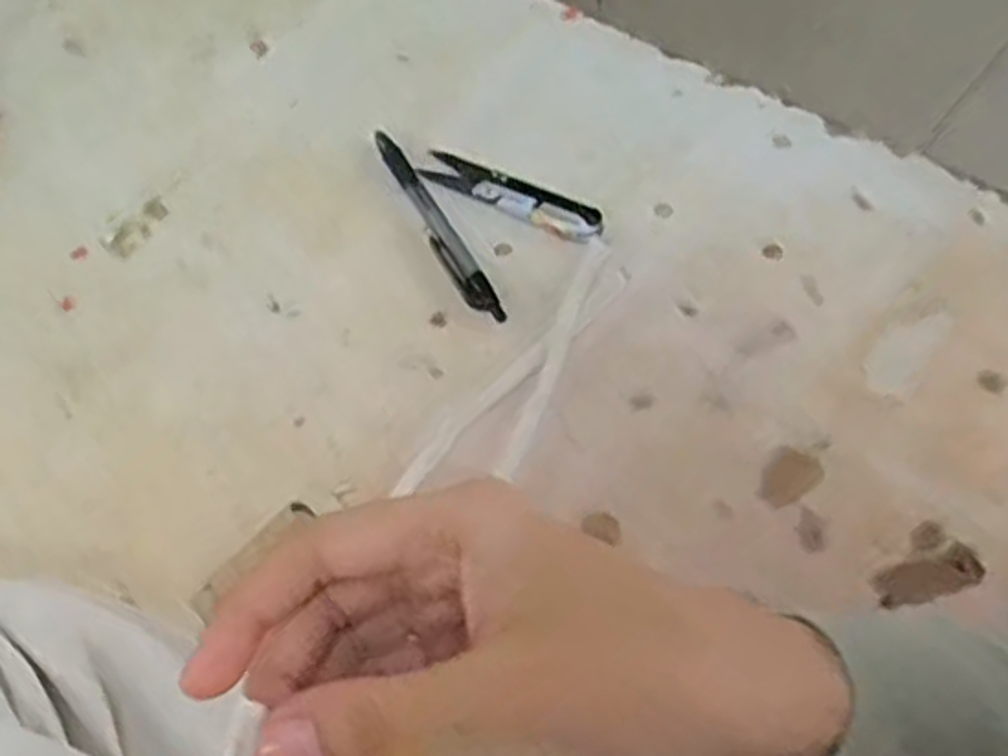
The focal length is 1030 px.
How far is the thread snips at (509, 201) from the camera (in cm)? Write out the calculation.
Edges: (420, 166), (598, 236)
True size: about 9.6 cm
Size in pixels = sqrt((598 - 420)^2 + (236 - 166)^2) = 191 px
Distance from the camera = focal length * true size / size in pixels = 1030 * 9.6 / 191 = 51.8 cm
